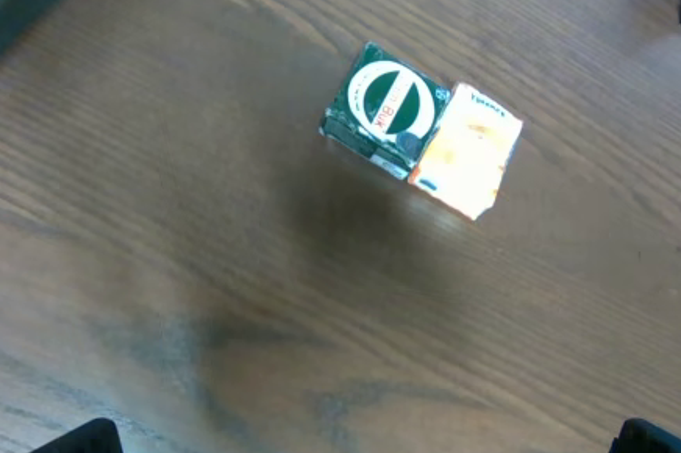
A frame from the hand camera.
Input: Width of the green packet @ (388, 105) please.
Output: Maybe 6.2 centimeters.
